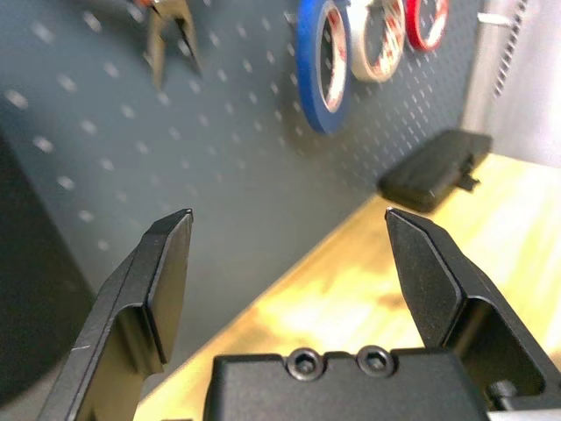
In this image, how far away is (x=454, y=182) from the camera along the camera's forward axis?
0.422 metres

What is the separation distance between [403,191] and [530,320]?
181 mm

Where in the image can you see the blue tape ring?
(321,61)

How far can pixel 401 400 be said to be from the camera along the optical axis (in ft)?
0.177

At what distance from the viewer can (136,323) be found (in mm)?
79

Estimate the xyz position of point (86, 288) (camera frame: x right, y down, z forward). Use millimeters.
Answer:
(-102, 41, 182)

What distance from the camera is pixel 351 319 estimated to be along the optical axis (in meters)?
0.300

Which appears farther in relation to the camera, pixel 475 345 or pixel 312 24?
pixel 312 24

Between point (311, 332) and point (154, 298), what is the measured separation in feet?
0.773

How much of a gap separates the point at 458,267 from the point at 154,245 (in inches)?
3.23

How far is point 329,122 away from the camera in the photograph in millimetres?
262

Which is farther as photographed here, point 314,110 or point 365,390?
point 314,110

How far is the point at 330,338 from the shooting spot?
28.9 cm

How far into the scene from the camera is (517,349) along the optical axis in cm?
6.9

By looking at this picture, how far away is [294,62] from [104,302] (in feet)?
0.665

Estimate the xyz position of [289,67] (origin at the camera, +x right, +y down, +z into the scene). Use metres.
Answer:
(0.008, -0.097, 0.231)

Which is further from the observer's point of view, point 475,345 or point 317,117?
point 317,117

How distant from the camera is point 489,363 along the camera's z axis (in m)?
0.077
